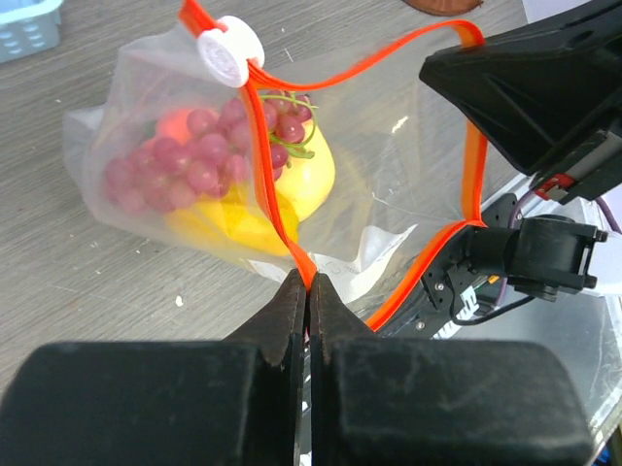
Q1. Estimate the camera's range to the point at (519, 38). Answer in a sentence.
A1. The z-distance from the camera to the point at (519, 38) is 0.17 m.

Q2. Determine the distance from the point at (455, 111) to the point at (519, 38). Answer in a sentence.
A2. The point at (455, 111) and the point at (519, 38) are 0.33 m apart.

Q3. I'm checking: the point at (142, 311) further than 0.74 m from the camera? Return a boolean.
A3. false

Q4. If I'm looking through this camera, how far away is the point at (46, 300)? Answer in a sentence.
A4. Looking through the camera, the point at (46, 300) is about 0.30 m away.

Q5. Is the point at (474, 286) or the point at (378, 35) the nearer one? Answer in a sentence.
A5. Of the point at (474, 286) and the point at (378, 35), the shallower in depth is the point at (378, 35).

Q6. If I'm looking through this camera, how far away is the point at (423, 226)? Answer in a sentence.
A6. Measured from the camera, the point at (423, 226) is 0.47 m away.

Q7. Tell me how far into the scene the point at (455, 111) sits, measured from the camera. Answer in a sentence.
A7. The point at (455, 111) appears at a camera distance of 0.49 m.

Q8. The point at (474, 286) from the point at (378, 35), distance? Answer in a sentence.
A8. The estimated distance from the point at (378, 35) to the point at (474, 286) is 0.35 m.

